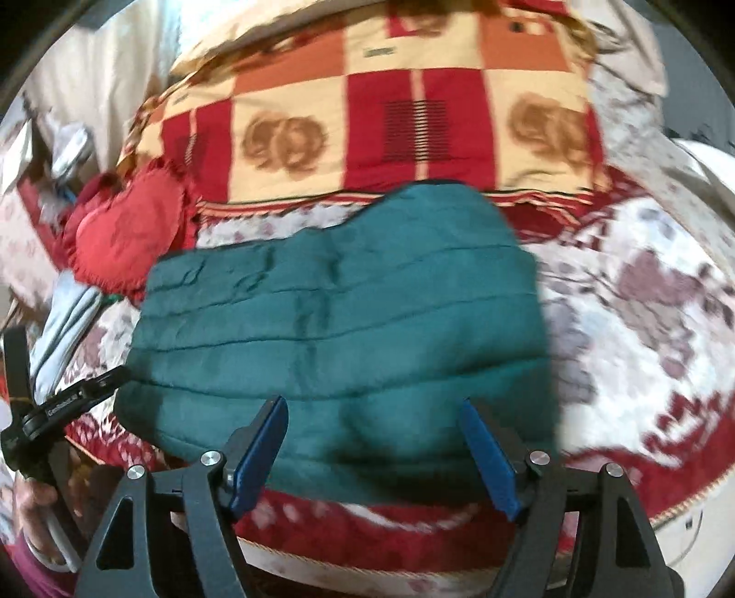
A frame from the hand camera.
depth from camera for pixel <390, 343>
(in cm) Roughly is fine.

17 cm.

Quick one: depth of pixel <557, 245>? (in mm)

346 mm.

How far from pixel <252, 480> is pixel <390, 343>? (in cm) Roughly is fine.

12 cm.

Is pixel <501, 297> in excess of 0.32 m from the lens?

No.

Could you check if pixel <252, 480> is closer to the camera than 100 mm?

Yes.

